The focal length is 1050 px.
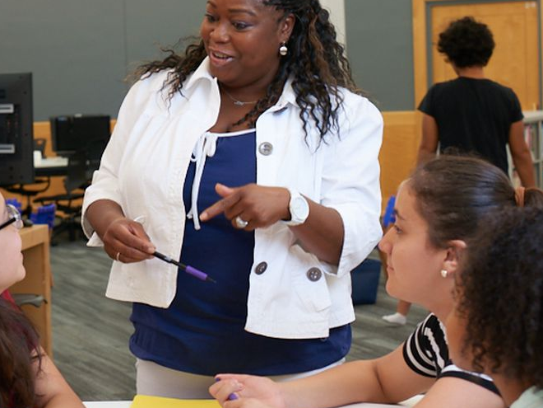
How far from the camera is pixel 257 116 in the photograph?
205cm

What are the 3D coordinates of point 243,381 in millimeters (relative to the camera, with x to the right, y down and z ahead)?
(-48, 310, 1843)

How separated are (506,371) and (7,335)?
822 millimetres

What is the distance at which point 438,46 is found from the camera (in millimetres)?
5473

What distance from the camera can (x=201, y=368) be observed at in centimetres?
203

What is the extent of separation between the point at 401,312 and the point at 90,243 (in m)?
4.06

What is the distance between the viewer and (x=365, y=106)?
209 cm

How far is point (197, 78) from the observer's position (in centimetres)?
208

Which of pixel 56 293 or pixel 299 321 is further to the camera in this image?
pixel 56 293

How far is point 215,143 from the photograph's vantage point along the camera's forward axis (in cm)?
202

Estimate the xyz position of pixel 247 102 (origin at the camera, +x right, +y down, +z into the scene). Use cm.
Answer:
(-5, -20, 209)

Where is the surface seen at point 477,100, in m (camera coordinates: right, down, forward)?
(0.99, -0.50, 5.08)

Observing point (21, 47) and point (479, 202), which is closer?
point (479, 202)

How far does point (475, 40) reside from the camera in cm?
518

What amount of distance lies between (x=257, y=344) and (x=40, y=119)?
34.9ft

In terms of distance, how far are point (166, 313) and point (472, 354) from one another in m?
0.95

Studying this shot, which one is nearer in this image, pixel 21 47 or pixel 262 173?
pixel 262 173

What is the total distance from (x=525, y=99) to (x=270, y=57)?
9387mm

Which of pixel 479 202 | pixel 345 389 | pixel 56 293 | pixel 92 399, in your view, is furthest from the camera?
pixel 56 293

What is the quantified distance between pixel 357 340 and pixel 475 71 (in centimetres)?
152

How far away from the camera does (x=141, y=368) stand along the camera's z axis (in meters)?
2.10

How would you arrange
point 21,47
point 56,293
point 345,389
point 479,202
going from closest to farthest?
point 479,202, point 345,389, point 56,293, point 21,47

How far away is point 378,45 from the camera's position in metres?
11.3
